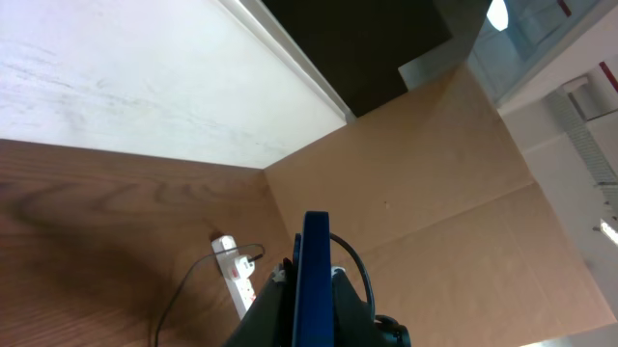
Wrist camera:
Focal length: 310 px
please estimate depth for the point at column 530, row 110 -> 295.4 centimeters, roughly.
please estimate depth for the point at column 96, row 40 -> 33.9 centimeters, roughly.
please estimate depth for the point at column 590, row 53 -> 181.7 centimeters, roughly.
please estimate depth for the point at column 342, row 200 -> 104.2 centimeters, roughly.
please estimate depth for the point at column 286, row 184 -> 111.9 centimeters, roughly.
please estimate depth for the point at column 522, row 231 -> 85.9 centimeters, roughly.
